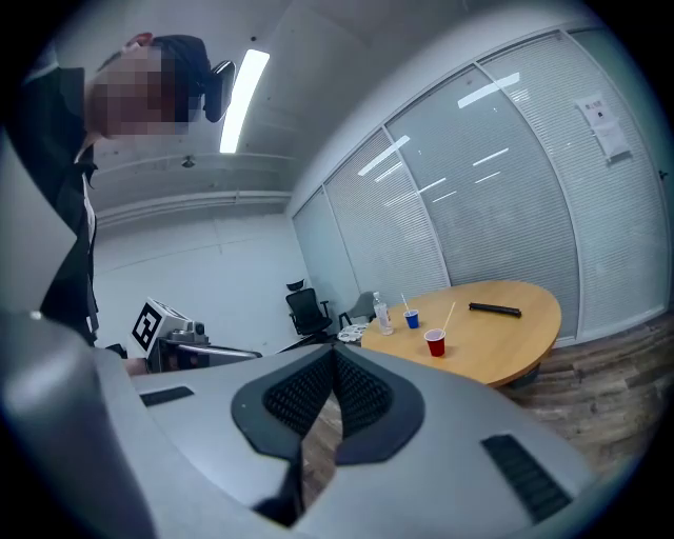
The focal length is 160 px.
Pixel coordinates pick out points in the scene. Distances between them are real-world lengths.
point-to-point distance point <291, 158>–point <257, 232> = 4.7 ft
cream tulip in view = No
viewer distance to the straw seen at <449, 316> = 2.2 ft
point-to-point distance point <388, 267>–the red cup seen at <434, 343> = 4.2 ft
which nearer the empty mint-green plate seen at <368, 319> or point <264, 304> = Not visible
